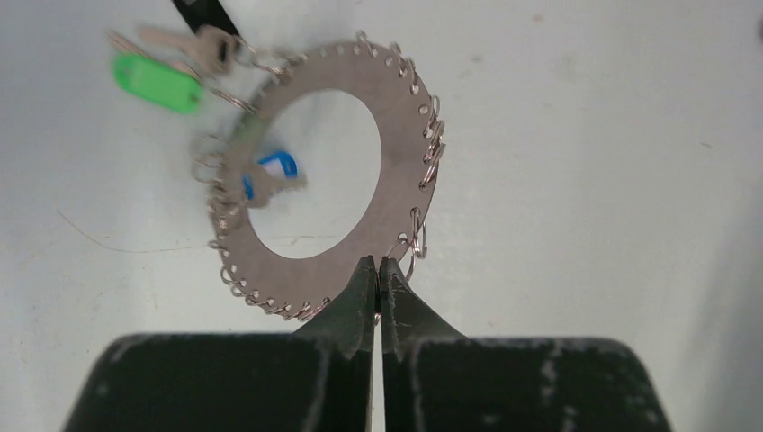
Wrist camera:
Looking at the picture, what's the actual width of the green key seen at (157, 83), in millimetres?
~22 mm
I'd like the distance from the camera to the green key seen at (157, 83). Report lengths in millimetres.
~217 mm
